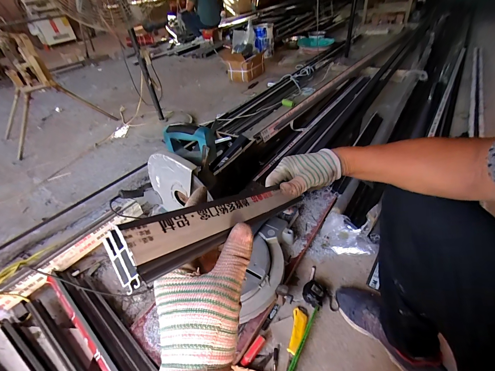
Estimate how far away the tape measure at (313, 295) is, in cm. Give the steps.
Endpoints: (304, 285), (324, 299)
Real size ≈ 7.6 cm
Size in the image = sqrt((324 - 304)^2 + (299 - 285)^2) = 24 px
Focal length ≈ 250 px
Distance from the camera = focal length * real size / size in the image = 250 * 7.6 / 24 = 79.2 cm
